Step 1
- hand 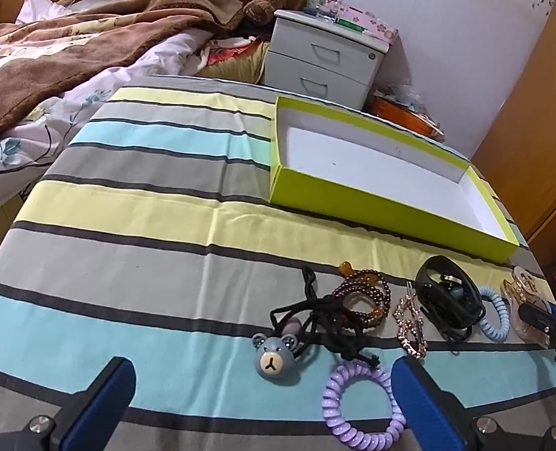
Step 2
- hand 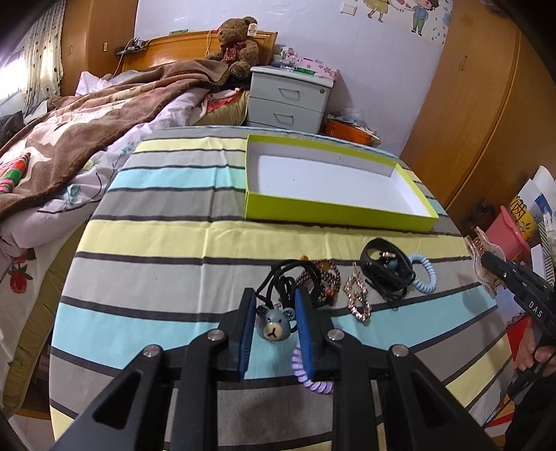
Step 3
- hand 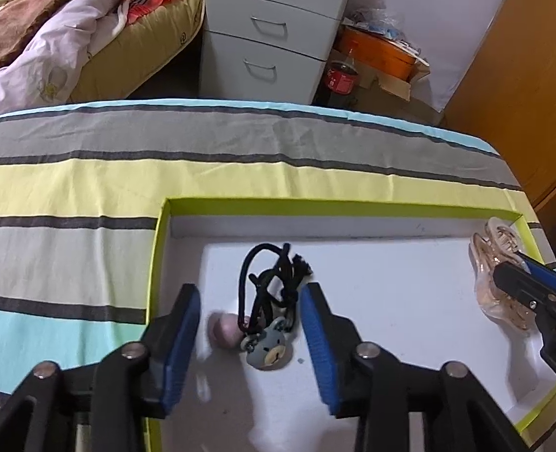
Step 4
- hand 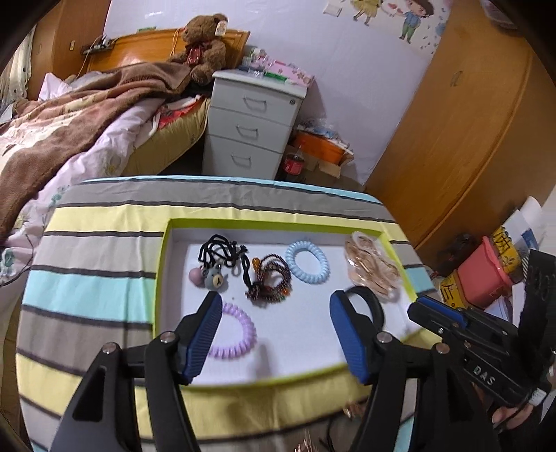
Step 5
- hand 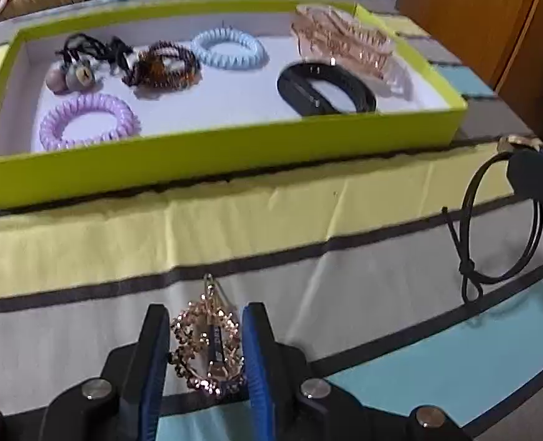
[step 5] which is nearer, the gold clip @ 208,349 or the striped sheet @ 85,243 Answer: the gold clip
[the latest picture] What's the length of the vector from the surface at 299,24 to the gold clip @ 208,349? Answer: about 24.4 cm
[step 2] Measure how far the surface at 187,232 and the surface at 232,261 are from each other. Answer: about 5.6 cm
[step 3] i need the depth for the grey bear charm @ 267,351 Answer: about 12.1 cm
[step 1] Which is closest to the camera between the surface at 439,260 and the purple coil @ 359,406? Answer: the purple coil @ 359,406
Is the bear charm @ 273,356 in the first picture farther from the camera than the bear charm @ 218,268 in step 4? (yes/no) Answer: no
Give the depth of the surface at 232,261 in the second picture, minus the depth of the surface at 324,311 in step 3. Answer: 8.5 cm
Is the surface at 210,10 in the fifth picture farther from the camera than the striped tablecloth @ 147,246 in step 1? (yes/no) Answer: yes
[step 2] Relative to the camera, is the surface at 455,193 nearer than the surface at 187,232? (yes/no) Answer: no
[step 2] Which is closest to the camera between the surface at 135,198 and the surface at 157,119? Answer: the surface at 135,198
